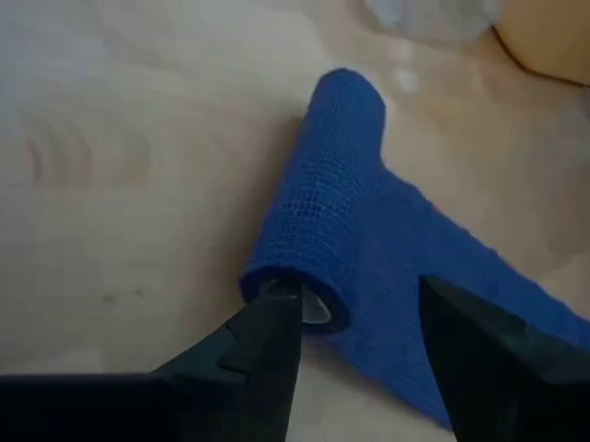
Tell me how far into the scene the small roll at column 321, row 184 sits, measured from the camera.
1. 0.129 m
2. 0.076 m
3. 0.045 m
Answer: 1.
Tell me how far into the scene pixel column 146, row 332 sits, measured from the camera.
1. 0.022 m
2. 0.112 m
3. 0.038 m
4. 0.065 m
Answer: 2.
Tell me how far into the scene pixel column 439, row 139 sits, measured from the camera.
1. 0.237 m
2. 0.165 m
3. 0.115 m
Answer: 1.
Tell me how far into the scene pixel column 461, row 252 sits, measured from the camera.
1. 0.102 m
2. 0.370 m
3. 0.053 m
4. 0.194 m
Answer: 4.
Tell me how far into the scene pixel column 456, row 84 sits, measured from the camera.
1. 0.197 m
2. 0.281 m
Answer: 2.
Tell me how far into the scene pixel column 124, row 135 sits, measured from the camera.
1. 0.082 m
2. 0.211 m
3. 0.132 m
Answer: 3.
